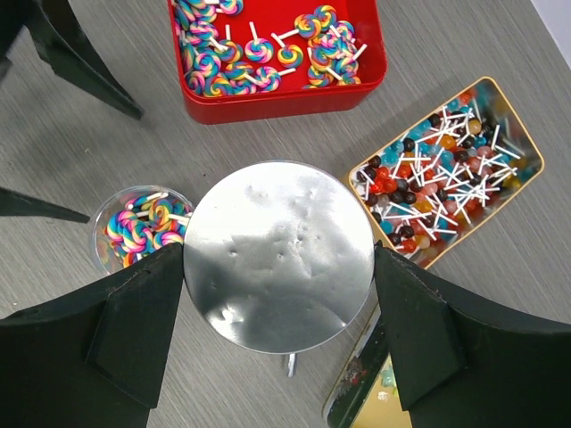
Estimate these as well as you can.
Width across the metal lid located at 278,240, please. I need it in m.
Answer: 0.079m
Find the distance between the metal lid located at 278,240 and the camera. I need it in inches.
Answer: 5.7in
